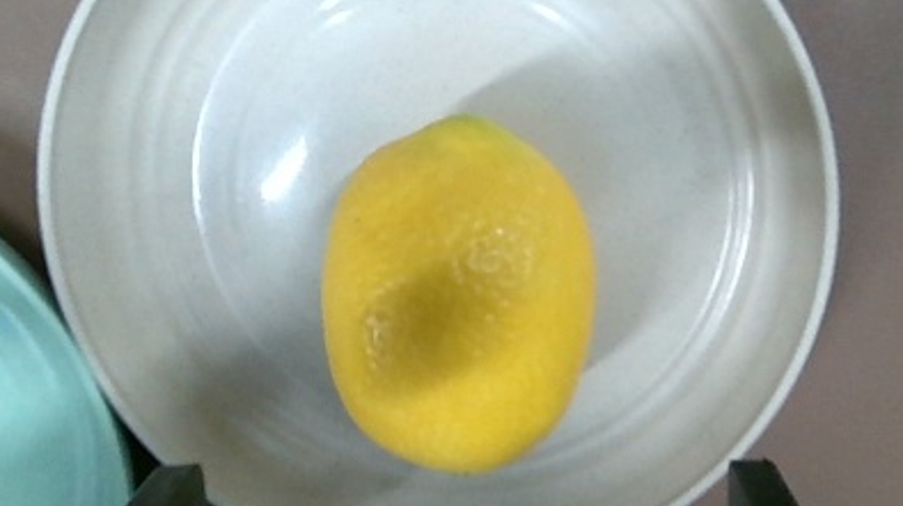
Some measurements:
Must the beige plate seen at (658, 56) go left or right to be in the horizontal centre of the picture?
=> left
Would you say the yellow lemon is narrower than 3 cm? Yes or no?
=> No.
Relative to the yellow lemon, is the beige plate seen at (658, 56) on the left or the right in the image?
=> right
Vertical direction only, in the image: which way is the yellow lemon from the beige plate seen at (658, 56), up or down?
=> down
